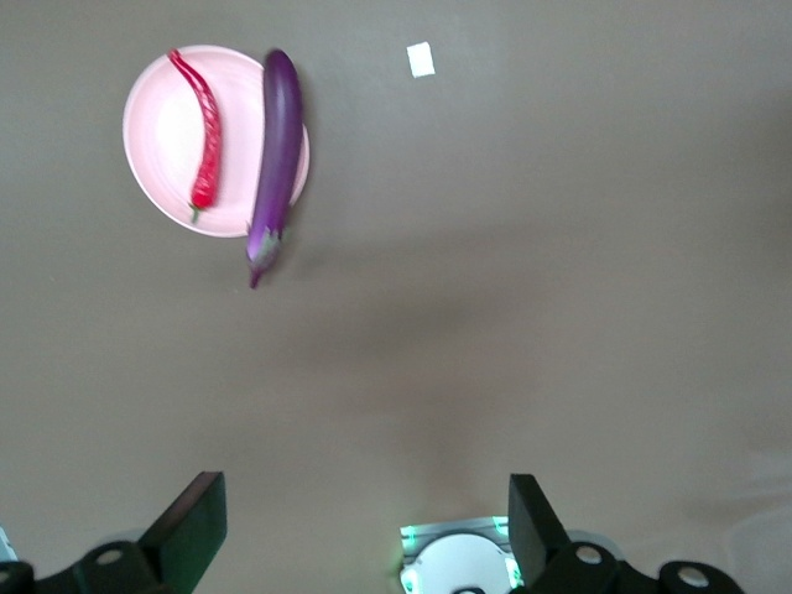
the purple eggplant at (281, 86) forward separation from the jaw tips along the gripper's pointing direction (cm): 33.5
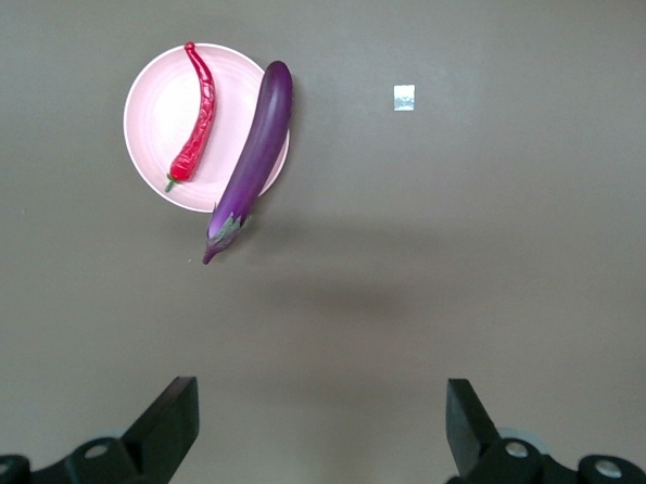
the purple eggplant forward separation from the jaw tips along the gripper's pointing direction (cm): 32.2
